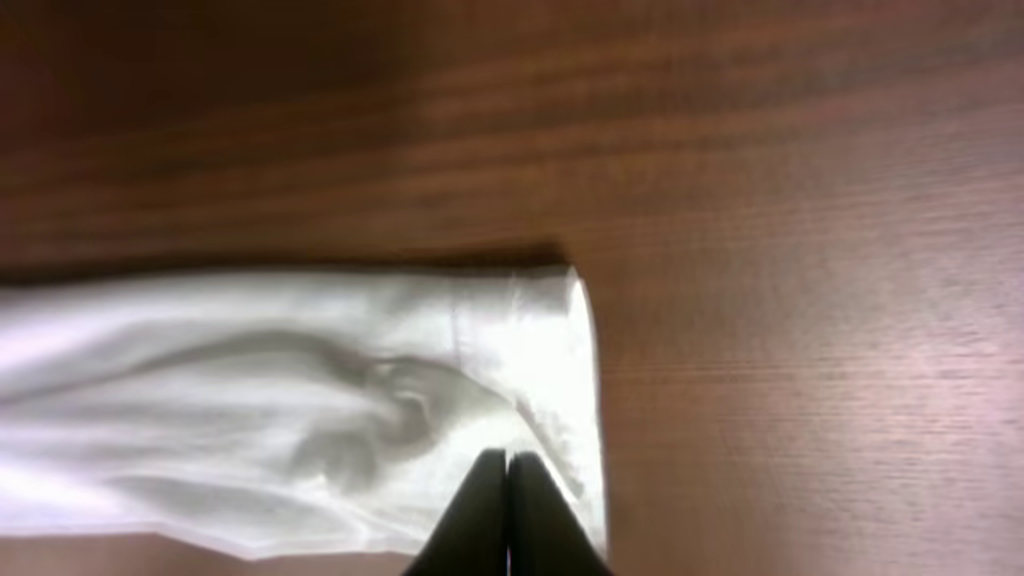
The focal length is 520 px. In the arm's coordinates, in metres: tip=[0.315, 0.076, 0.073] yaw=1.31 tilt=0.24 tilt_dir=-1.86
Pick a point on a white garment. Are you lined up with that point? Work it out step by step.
White garment: pixel (253, 415)
Spot straight below the gripper: (567, 296)
Gap right in the picture ≈ -0.126 m
Gap up in the picture ≈ -0.066 m
Picture right, in the arm's axes = (cos(yaw), sin(yaw)) = (cos(1.31), sin(1.31)) = (0.258, 0.966)
Picture up, in the arm's axes = (-sin(yaw), cos(yaw)) = (-0.966, 0.258)
Move = gap right × picture right + gap up × picture up = -0.126 × (0.258, 0.966) + (-0.066) × (-0.966, 0.258) = (0.031, -0.139) m
Target = tip + move = (0.315, 0.076) + (0.031, -0.139) = (0.346, -0.063) m
Distance to move = √(0.031² + (-0.139)²) = 0.142 m
Lined up (within 0.02 m)? 0.142 ≥ 0.02, so no
